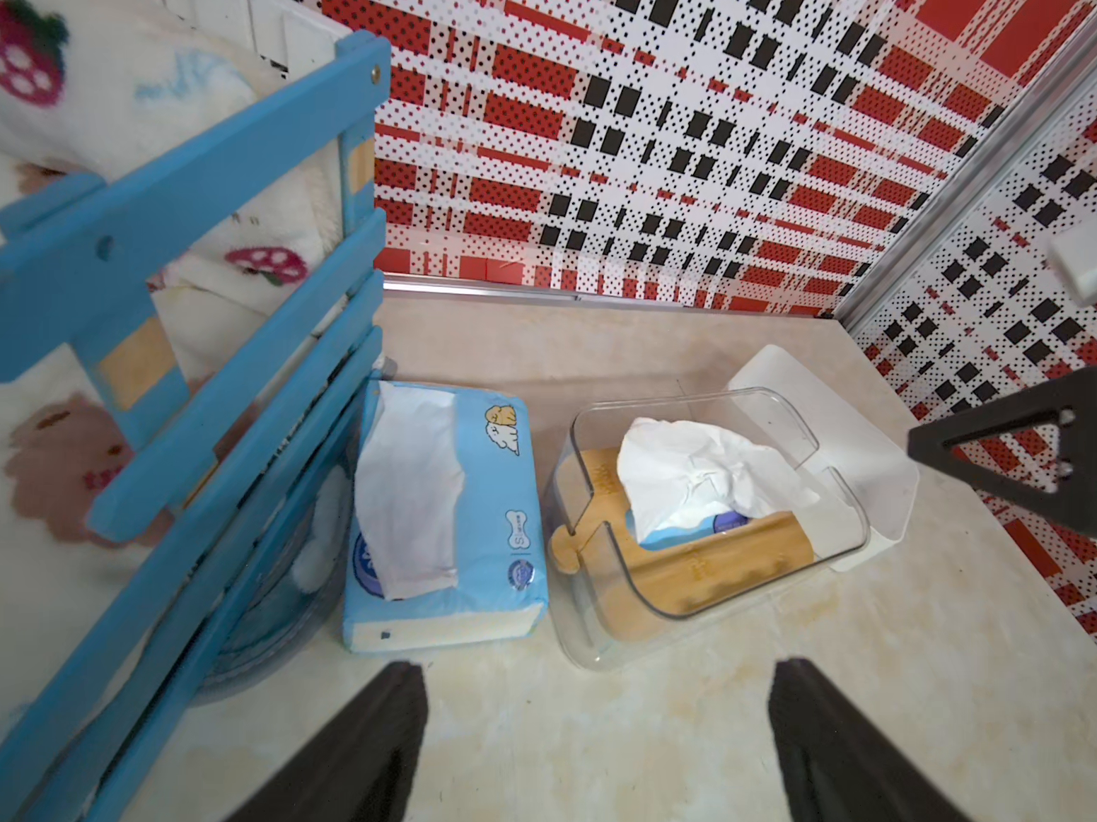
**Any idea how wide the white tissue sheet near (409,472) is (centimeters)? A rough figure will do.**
I'd put it at 5 centimeters.

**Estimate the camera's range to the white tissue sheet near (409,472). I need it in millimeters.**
Roughly 257 millimeters.

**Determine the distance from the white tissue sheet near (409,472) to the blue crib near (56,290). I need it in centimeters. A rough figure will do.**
17 centimeters

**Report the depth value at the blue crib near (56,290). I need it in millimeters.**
The camera is 95 millimeters from the blue crib near (56,290).

